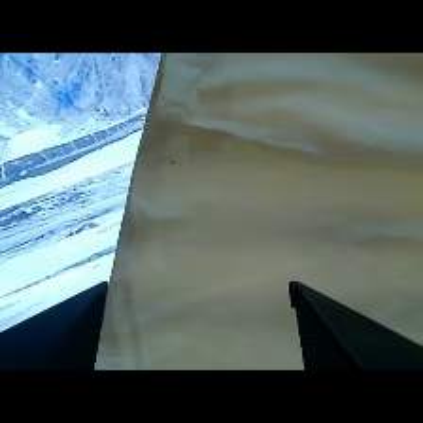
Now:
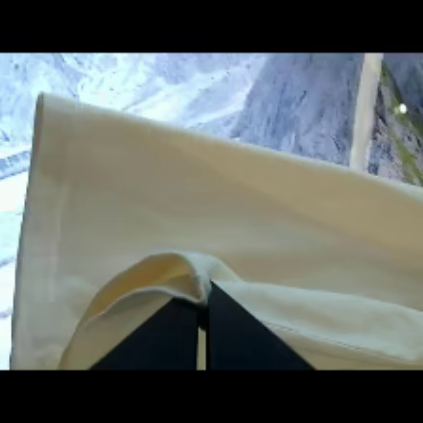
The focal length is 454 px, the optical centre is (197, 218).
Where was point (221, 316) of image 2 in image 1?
on the gripper
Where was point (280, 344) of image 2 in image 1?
on the gripper
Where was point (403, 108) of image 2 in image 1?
out of view
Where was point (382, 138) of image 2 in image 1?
out of view
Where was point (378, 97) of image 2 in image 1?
out of view
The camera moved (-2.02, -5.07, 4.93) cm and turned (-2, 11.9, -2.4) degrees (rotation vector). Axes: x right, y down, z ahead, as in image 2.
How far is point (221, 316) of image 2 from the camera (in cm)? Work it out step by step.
Match in image 1: it moves with the camera, so can't triangulate
Depth by eye ≈ 12.6 cm
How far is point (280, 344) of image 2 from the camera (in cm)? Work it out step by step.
Match in image 1: it moves with the camera, so can't triangulate
Depth by eye ≈ 10.8 cm
